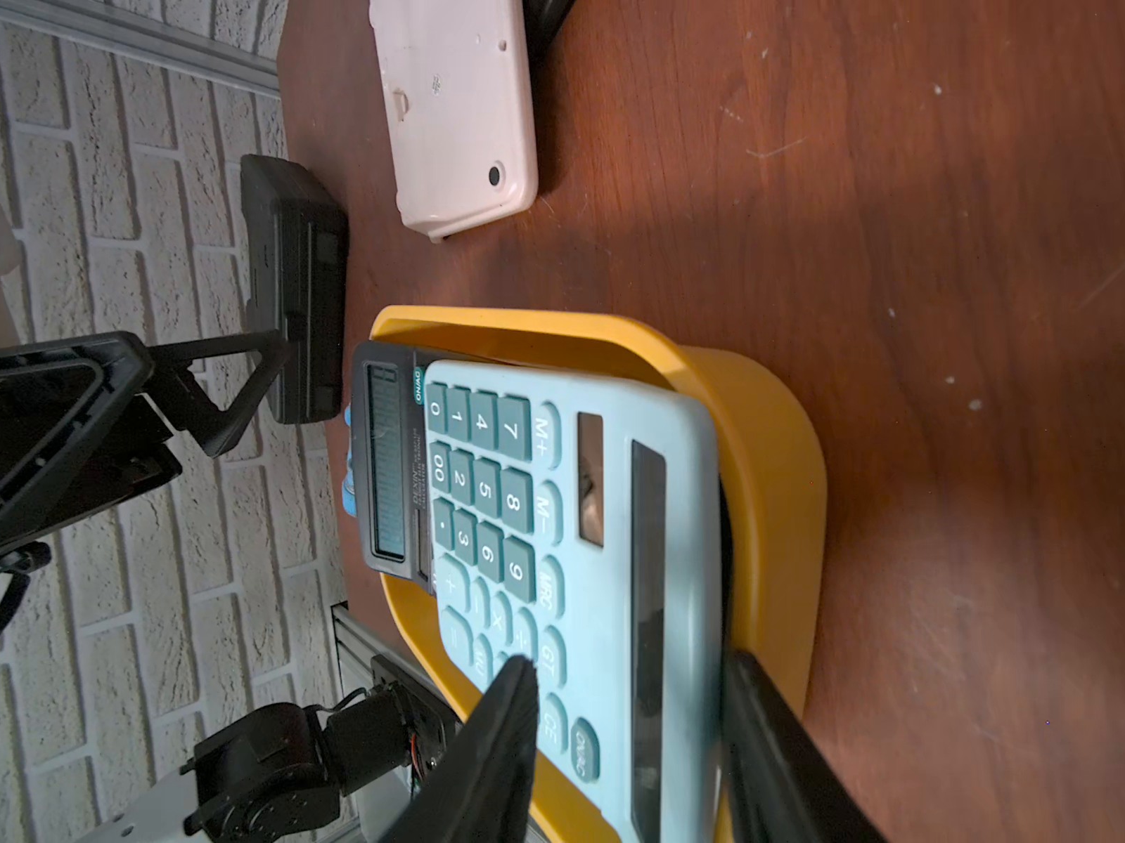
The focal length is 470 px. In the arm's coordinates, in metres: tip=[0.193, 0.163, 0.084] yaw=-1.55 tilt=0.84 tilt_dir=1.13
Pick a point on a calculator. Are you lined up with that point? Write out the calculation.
Calculator: at (569, 464)
Where the gripper would land, going straight down: (635, 683)
Error right in the image ≈ -0.024 m
Error up in the image ≈ 0.038 m
Image right, in the arm's axes = (cos(yaw), sin(yaw)) = (cos(-1.55), sin(-1.55)) = (0.021, -1.000)
Image up, in the arm's axes = (-sin(yaw), cos(yaw)) = (1.000, 0.021)
Move = error right × image right + error up × image up = -0.024 × (0.021, -1.000) + 0.038 × (1.000, 0.021) = (0.037, 0.025) m
Target = tip + move = (0.193, 0.163) + (0.037, 0.025) = (0.230, 0.188) m
Distance to move = √(0.037² + 0.025²) = 0.045 m
Lined up (within 0.02 m)? 0.045 ≥ 0.02, so no
